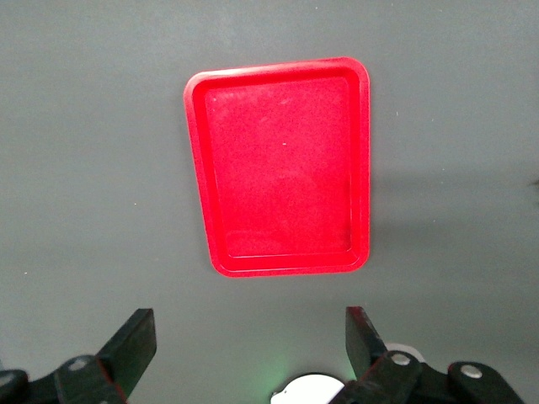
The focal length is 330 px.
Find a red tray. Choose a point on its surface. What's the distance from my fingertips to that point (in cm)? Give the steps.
Where the fingertips would meet: pixel (251, 328), depth ≈ 16.4 cm
Red tray: pixel (282, 167), depth ≈ 52.1 cm
Ahead = object depth - fingertip depth = 52.1 - 16.4 = 35.7 cm
Right of the fingertips ≈ 2.7 cm
Down from the fingertips ≈ -12.2 cm
Total distance = √(ahead² + right² + down²) = √(35.7² + 2.7² + (-12.2)²) = 37.8 cm
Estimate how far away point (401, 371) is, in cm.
9.9
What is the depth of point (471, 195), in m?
0.517
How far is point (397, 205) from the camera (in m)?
0.530
